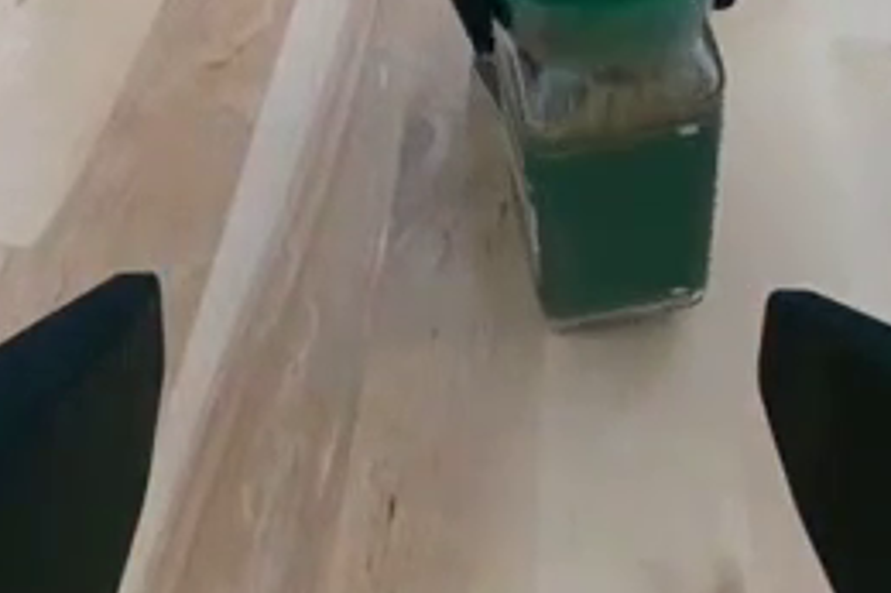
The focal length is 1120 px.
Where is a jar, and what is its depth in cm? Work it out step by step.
Position in the image: (608, 118)
Opposite edges: (497, 77), (719, 65)
Size in pixels = sqrt((719 - 497)^2 + (77 - 65)^2) = 222 px
Real size ≈ 4.6 cm
Depth = focal length * real size / size in pixels = 1120 * 4.6 / 222 = 23.2 cm
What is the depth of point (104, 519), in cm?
8.9
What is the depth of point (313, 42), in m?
0.365
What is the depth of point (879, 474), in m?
0.086
